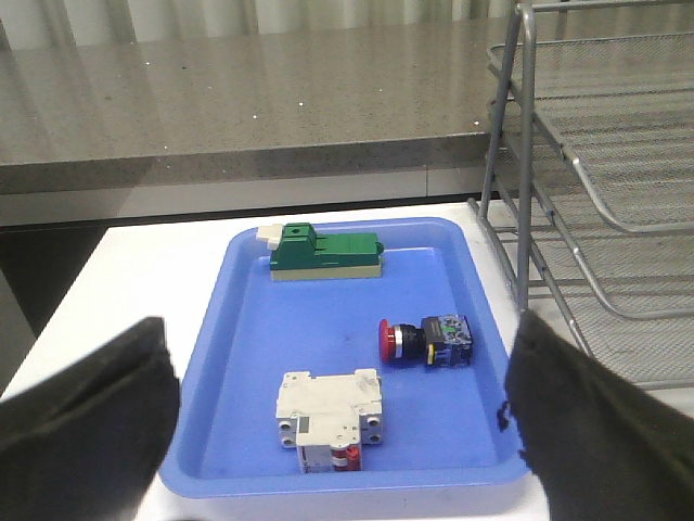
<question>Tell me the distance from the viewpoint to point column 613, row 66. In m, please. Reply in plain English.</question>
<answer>The z-distance from the camera to point column 613, row 66 is 0.603 m.</answer>
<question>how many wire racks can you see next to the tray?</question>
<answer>there is one wire rack, with more than one tier.</answer>
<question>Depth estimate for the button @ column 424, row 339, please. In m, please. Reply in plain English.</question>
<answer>From the viewpoint of this photo, the button @ column 424, row 339 is 0.449 m away.</answer>
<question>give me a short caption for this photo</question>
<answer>electrical parts on a blue tray</answer>
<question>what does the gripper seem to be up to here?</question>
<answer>it looks like it's getting ready to pick up or sort the parts in front of it.</answer>
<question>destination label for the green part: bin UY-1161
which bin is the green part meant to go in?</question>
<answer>bin UY-1161</answer>
